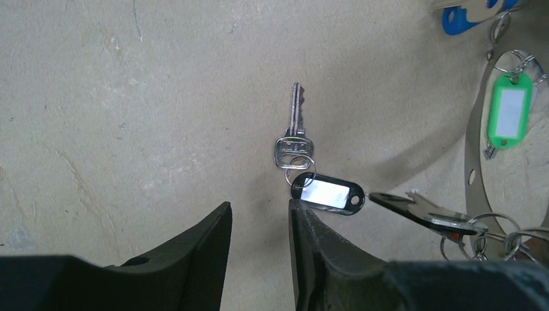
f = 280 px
To land on the silver key at (294, 145), should the dark-tagged key at (334, 195) move up or down on screen?
Answer:
Up.
What direction should the gripper shift laterally to get farther from the silver key at (294, 145)?
Answer:
Left.
State whether the dark-tagged key at (334, 195) appears to the right or left of the fingertips in the image.
Answer:
Right.
